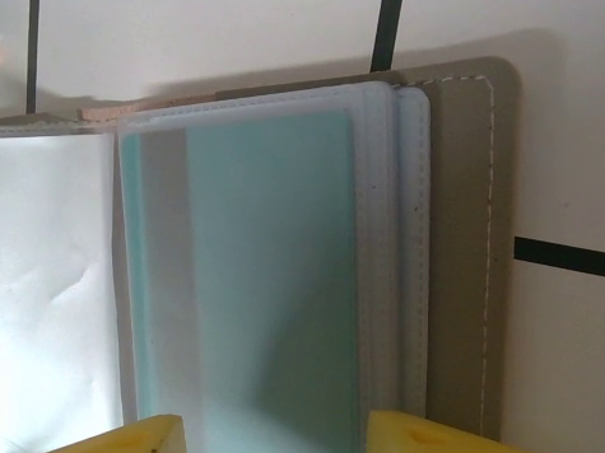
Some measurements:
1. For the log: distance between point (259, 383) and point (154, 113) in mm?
~65mm.
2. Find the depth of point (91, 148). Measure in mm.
~117mm.
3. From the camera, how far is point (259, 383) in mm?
~105mm.
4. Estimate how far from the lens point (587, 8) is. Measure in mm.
~85mm.
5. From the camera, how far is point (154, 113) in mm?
~115mm.
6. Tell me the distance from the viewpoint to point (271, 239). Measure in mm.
~103mm.
